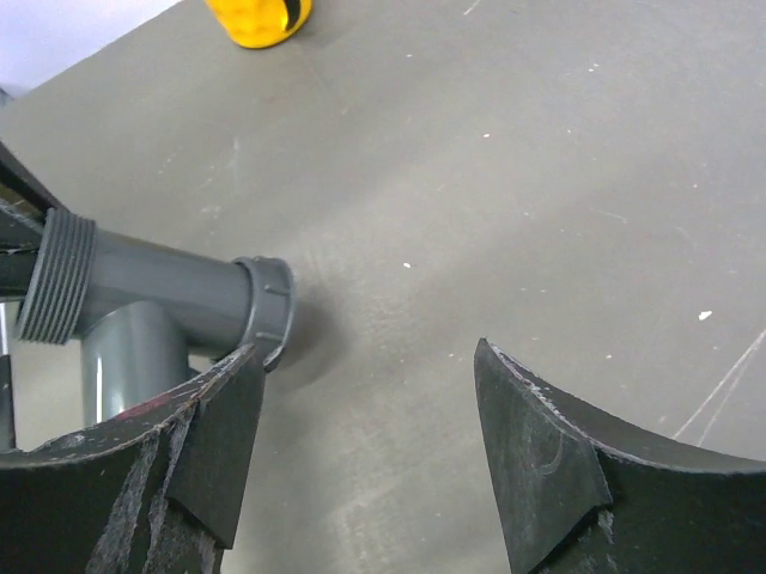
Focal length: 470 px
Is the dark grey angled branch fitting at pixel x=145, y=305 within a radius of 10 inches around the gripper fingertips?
Yes.

